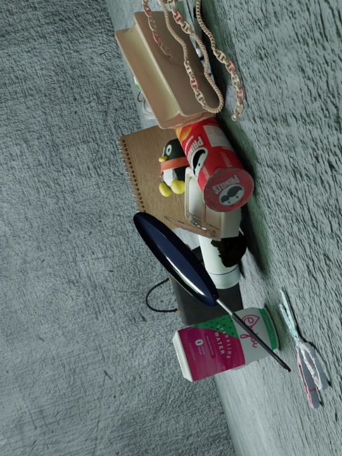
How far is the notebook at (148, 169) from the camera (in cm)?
118.2
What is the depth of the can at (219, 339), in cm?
98.0
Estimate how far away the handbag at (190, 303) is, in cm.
124.2
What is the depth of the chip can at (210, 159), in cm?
86.7
